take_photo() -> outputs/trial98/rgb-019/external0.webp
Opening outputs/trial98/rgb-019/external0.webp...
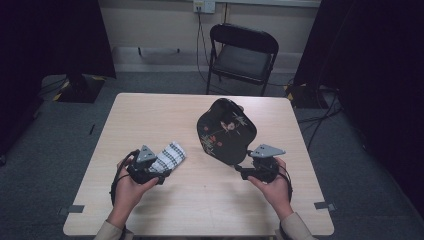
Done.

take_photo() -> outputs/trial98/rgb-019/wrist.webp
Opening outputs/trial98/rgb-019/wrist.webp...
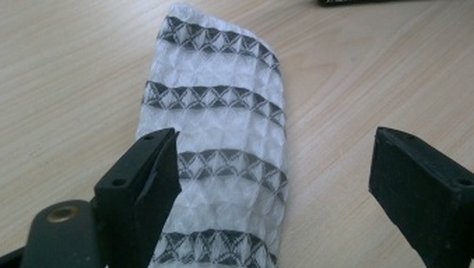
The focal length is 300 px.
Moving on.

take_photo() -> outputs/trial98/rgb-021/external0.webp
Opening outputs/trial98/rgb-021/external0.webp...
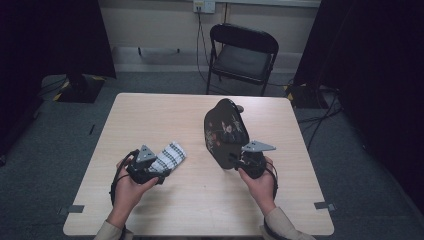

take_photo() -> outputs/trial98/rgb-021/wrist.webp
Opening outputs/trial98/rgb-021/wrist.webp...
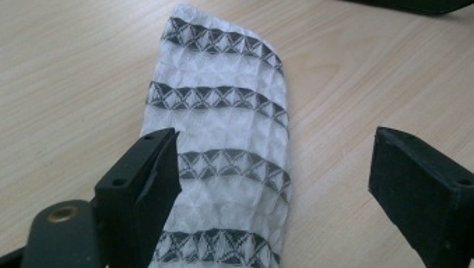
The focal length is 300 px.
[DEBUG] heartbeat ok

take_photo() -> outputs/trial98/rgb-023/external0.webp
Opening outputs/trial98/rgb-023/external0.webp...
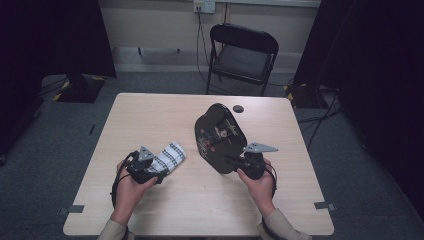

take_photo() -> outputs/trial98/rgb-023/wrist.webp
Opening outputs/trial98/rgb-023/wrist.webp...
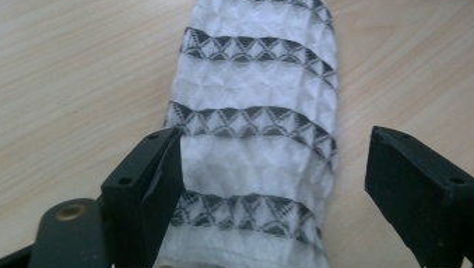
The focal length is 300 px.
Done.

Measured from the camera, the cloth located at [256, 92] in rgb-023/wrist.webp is 13 cm away.
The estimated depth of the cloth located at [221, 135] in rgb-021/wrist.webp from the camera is 14 cm.
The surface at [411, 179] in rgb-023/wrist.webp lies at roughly 7 cm from the camera.
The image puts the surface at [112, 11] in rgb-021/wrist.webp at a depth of 24 cm.
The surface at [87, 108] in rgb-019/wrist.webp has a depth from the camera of 19 cm.
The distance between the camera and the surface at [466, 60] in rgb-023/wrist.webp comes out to 16 cm.
